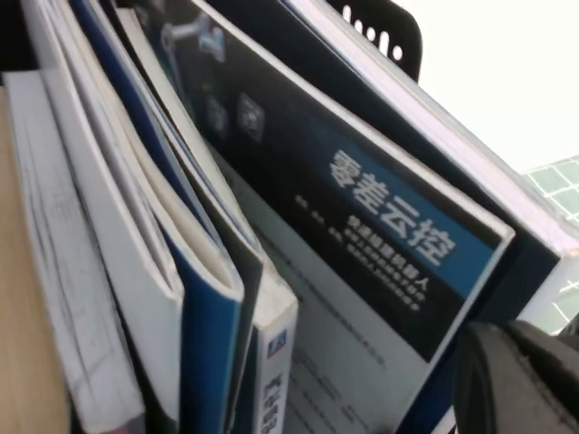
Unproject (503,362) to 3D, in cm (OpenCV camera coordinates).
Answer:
(3.6, 2.4, 9.4)

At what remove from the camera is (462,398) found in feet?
0.367

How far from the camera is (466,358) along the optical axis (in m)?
0.110

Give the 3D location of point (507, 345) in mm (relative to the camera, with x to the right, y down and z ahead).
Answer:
(39, 22, 100)

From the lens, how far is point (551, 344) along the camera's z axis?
10.1cm

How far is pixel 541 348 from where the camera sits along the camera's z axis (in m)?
0.099

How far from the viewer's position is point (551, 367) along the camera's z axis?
94 mm

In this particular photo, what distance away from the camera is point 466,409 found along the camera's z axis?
108 millimetres

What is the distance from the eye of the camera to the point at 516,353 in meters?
0.097

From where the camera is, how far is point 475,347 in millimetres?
103

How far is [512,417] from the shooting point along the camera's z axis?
0.256 ft
